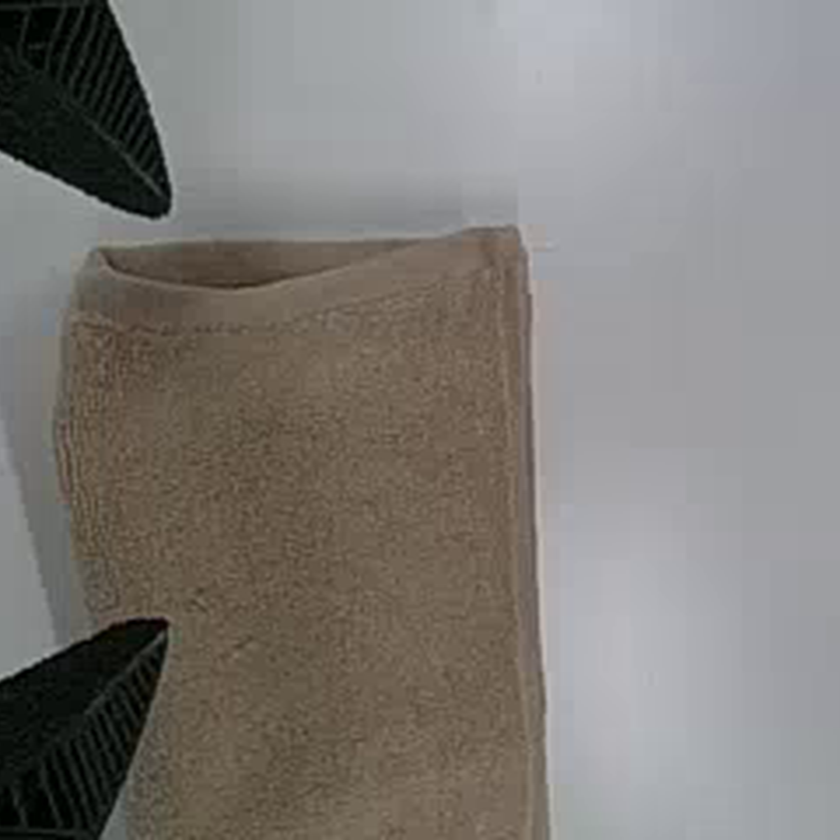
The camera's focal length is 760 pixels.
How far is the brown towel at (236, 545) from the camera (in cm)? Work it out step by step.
Physical size: about 16.6 cm
Edges: (78, 551), (529, 534)
Apparent size = sqrt((529 - 78)^2 + (551 - 534)^2) = 451 px
Depth = focal length * physical size / apparent size = 760 * 16.6 / 451 = 28.0 cm
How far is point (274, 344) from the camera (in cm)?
25.7
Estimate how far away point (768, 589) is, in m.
0.39
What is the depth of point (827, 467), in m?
0.40
